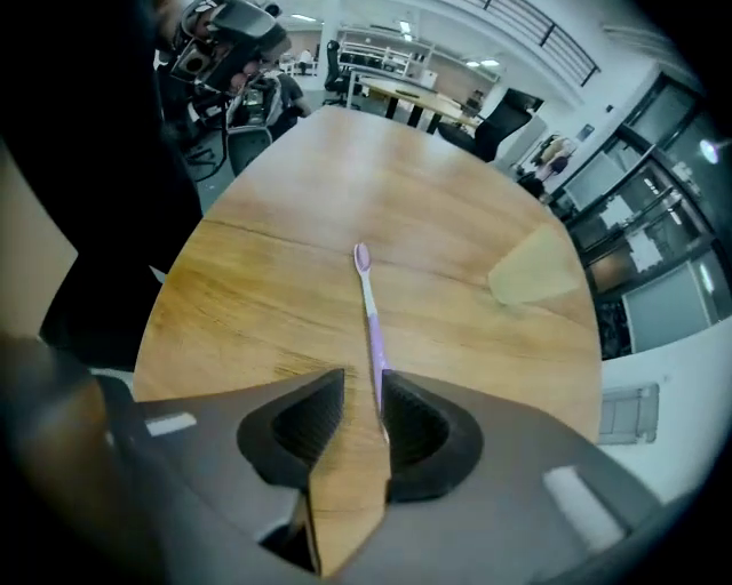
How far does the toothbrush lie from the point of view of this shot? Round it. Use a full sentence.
The toothbrush is at a depth of 5 inches.
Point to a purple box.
I can't find the purple box in this picture.
